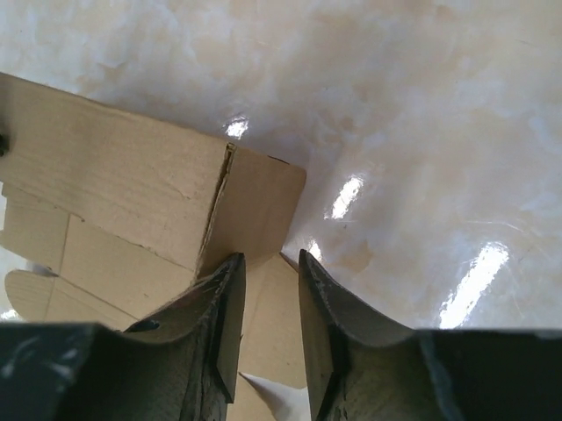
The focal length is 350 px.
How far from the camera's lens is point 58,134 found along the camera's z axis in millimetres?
146

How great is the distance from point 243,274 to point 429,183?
0.358 ft

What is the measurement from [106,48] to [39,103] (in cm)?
12.3

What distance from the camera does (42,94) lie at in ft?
0.484

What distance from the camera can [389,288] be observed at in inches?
7.47

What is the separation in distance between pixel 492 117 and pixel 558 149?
3.2 cm

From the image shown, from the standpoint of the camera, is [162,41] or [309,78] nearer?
[309,78]

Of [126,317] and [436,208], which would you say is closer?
[436,208]

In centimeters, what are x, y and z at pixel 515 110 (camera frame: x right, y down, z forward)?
(11.2, -4.9, 16.3)

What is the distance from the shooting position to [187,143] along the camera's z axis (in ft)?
0.412

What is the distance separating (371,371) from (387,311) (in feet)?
0.506

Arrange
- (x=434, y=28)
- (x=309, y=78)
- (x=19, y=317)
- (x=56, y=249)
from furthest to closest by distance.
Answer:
1. (x=19, y=317)
2. (x=56, y=249)
3. (x=309, y=78)
4. (x=434, y=28)

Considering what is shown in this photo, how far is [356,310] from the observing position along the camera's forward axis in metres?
0.087

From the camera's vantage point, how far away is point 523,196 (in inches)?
6.46

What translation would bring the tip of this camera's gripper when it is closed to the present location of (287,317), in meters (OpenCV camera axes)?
(0.008, 0.043, 0.061)

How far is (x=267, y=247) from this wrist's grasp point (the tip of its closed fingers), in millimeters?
36

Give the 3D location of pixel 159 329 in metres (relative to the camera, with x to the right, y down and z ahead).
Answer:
(-0.025, 0.024, 0.071)

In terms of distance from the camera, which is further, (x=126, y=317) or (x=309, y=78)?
(x=126, y=317)

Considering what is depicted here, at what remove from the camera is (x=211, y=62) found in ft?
0.714

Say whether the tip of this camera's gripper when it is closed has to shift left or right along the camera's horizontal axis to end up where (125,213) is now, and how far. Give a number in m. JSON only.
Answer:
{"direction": "left", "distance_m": 0.058}

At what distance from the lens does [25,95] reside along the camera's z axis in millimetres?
151

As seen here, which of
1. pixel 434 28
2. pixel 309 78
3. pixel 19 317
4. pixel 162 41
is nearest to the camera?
pixel 434 28

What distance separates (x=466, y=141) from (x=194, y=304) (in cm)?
15.4

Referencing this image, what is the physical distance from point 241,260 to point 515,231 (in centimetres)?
13.5

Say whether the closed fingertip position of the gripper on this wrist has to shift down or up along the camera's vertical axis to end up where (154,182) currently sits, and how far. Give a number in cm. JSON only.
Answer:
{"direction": "up", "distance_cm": 3.2}

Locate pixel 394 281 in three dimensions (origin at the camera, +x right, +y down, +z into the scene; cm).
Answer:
(6.2, 3.7, 18.8)

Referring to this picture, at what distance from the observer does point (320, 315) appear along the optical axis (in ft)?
0.275
